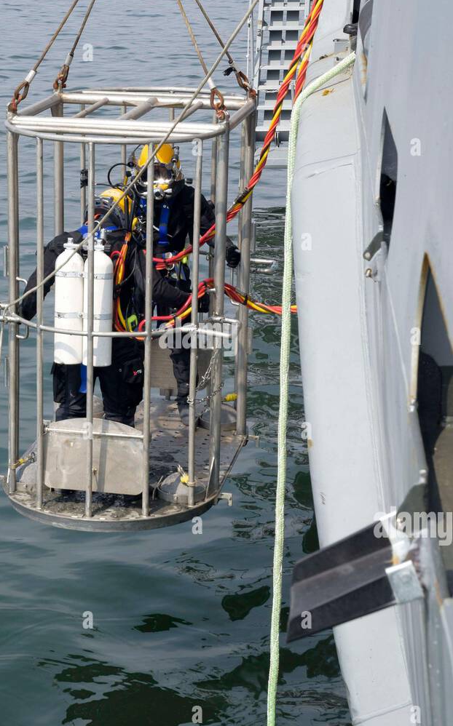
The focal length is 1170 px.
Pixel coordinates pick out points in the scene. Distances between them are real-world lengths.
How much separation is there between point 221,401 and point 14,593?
2.01 metres

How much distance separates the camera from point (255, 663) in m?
6.22

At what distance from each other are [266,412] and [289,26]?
5881mm

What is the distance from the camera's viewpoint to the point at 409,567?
251cm

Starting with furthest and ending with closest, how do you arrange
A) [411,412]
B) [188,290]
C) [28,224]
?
[28,224], [188,290], [411,412]

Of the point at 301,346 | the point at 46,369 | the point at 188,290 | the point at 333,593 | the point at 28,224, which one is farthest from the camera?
the point at 28,224

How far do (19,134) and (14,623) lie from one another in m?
2.88

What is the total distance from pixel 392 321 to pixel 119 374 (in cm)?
244

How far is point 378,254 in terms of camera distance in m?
4.32

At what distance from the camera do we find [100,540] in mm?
7568

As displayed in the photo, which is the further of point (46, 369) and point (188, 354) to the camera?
point (46, 369)

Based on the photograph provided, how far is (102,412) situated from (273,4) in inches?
338

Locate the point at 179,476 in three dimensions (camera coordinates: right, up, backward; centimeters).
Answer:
(-22, -54, -551)

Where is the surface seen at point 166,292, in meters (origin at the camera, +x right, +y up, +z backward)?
(-0.29, 0.34, -5.63)

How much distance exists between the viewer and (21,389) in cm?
988

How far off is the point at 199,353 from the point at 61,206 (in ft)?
4.10

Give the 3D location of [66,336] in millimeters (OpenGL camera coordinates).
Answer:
(-743, 124, -5406)

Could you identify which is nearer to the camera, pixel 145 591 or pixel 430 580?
pixel 430 580

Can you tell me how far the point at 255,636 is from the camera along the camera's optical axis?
648cm

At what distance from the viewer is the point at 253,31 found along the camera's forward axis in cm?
1450

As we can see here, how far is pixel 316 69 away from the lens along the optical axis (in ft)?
24.3

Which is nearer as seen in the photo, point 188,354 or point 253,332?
point 188,354

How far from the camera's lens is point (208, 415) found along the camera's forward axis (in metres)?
6.60
